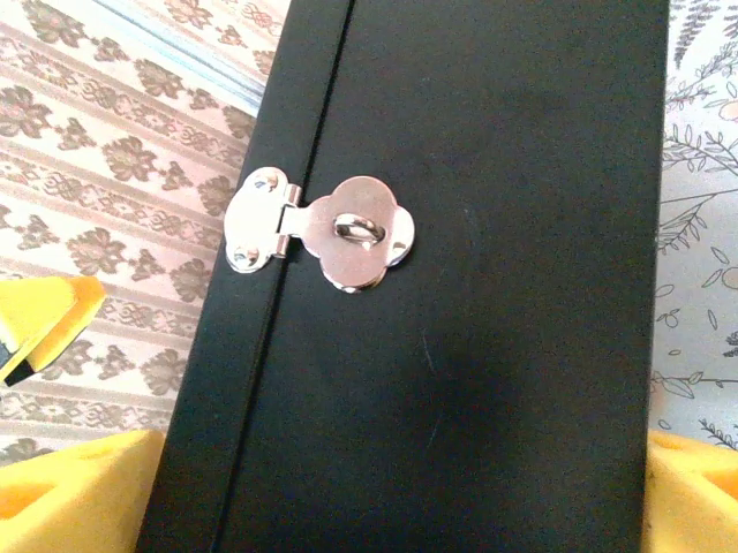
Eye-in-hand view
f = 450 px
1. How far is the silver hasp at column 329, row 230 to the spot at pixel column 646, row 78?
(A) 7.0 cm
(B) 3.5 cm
(A) 7.0 cm
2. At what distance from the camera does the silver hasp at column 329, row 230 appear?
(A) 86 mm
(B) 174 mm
(A) 86 mm
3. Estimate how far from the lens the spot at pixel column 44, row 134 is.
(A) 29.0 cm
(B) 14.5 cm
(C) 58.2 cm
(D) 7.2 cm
(C) 58.2 cm
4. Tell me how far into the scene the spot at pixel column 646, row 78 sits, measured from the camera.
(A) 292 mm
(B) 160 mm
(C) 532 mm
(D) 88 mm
(D) 88 mm
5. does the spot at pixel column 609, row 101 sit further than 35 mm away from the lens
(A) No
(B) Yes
(B) Yes
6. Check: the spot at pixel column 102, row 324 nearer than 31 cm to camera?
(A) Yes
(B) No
(B) No
